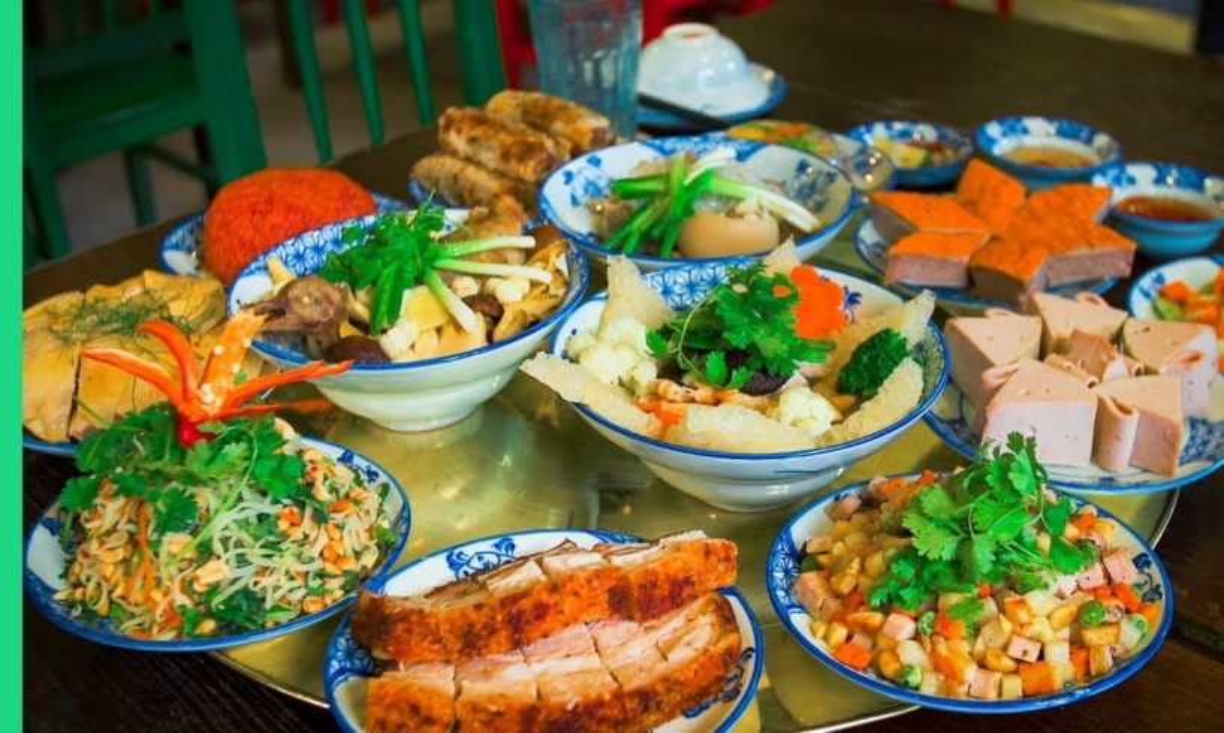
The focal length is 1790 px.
Can u tell how long the white ceramic plate located at (804,635) is
1: 6.9 inches
2: 4.3 inches
-> 1
Can u tell how long the bamboo shoot dish is
1: 11.0 inches
2: 18.8 inches
3: 3.8 inches
4: 6.5 inches
-> 4
What's the distance between the cilantro sprig located at (982,531) and the bamboo shoot dish located at (419,287)?
1: 13.0 inches
2: 25.2 inches
-> 1
